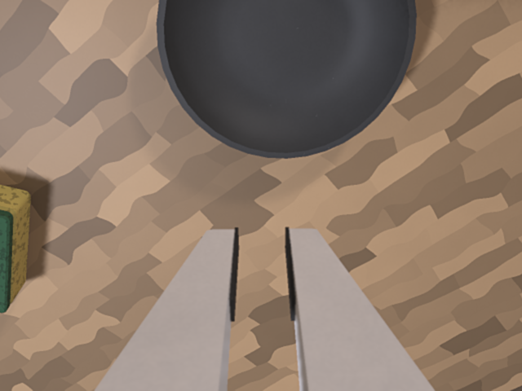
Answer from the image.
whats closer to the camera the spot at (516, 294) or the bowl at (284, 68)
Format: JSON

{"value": "bowl at (284, 68)"}

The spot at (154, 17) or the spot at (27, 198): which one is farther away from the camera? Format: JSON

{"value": "spot at (27, 198)"}

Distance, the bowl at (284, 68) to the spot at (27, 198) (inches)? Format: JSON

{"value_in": 6.0}

